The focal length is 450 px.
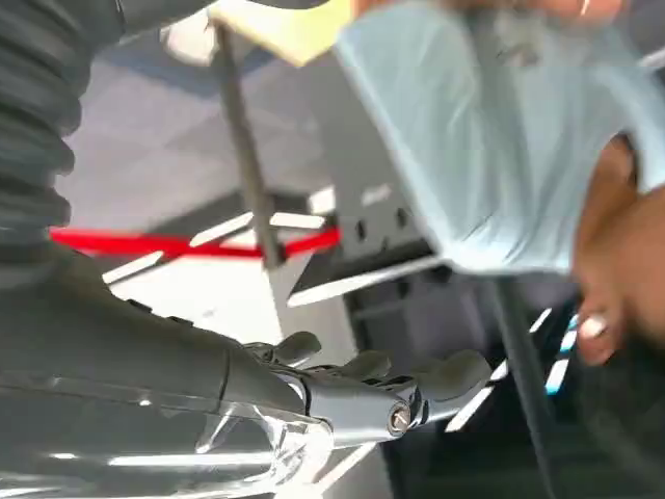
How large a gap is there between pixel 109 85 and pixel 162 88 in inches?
7.41

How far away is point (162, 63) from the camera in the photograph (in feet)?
5.622

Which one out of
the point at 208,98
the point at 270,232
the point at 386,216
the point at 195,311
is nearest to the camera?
the point at 386,216

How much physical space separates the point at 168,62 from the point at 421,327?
104.63 inches

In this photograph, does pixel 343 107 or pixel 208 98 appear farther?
pixel 208 98

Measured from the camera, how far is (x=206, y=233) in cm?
321.0

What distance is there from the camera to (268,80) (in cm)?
196.5

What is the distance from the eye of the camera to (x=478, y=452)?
3.414 meters

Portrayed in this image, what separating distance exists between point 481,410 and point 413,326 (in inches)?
32.98

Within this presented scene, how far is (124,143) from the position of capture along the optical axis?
219.5 centimetres

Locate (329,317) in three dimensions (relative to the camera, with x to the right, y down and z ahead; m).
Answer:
(-0.011, 0.514, 3.407)

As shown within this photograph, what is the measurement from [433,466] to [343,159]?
127.69 inches

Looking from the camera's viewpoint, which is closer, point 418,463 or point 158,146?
point 158,146

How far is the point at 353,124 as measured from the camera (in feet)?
3.671

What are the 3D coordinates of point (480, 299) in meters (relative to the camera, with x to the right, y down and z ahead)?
(1.159, 0.393, 3.420)

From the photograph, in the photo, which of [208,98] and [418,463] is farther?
[418,463]

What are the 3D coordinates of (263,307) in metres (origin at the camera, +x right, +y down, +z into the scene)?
(-0.441, 0.376, 2.973)

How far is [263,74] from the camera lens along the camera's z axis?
1.910 meters

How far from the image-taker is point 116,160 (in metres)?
2.338

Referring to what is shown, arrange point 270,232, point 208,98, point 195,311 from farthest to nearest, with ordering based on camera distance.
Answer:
point 195,311, point 208,98, point 270,232

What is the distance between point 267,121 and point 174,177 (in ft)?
2.426

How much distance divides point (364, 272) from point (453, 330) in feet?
8.915

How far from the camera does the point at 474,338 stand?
3.449 m
